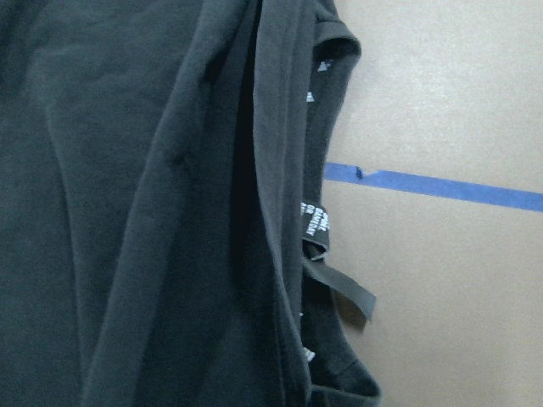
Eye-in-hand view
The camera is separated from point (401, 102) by 21.8 centimeters.
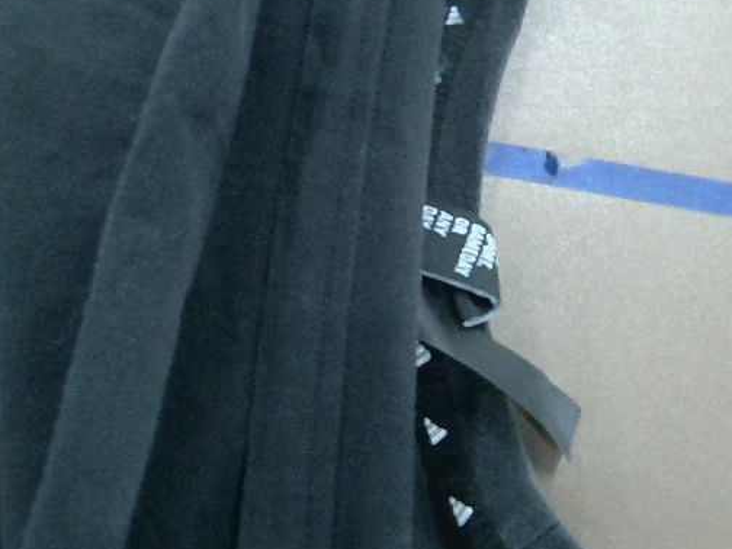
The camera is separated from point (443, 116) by 18.0 centimeters.
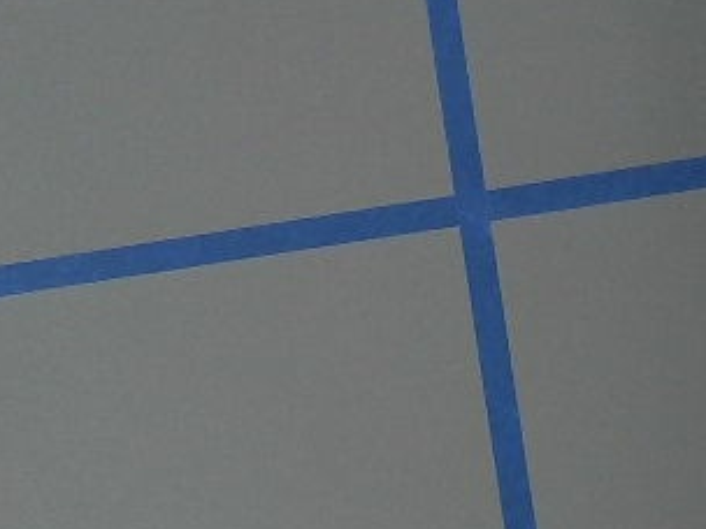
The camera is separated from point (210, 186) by 34.6 centimeters.
